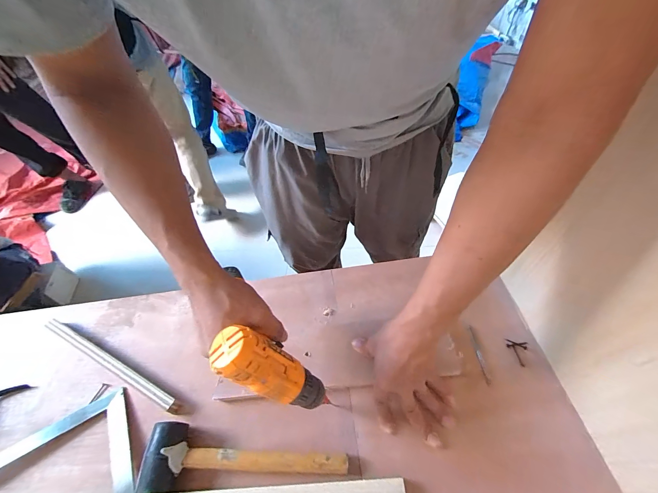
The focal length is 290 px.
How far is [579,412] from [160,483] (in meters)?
0.574

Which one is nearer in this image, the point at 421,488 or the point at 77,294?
the point at 421,488

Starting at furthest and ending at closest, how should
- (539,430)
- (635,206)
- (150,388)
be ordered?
(150,388), (539,430), (635,206)

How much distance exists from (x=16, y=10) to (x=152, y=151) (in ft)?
0.490

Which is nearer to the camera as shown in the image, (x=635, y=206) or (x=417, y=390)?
(x=635, y=206)

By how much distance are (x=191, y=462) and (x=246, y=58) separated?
481 millimetres

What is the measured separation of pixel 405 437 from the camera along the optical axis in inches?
16.36

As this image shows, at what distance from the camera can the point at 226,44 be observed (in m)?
0.233

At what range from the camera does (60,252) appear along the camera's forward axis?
4.956ft

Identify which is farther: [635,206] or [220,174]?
[220,174]

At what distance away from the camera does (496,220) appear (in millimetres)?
278

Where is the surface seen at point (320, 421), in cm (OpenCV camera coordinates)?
(-1.2, 27.2, 45.3)

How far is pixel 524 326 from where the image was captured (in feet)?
1.648

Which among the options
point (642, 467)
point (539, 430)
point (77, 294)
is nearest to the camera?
point (642, 467)

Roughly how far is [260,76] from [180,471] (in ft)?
1.617

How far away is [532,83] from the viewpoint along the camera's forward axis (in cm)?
22.2

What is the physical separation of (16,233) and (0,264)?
93.9 cm

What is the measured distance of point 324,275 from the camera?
60.4 centimetres

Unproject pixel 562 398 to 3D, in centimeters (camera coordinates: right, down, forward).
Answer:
(34.5, 22.4, 43.1)

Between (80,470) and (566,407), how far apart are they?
2.312ft

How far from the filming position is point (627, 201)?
305mm

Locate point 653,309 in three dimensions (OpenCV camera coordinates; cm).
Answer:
(34.0, 6.6, 30.5)

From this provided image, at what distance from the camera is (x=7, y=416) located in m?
0.465
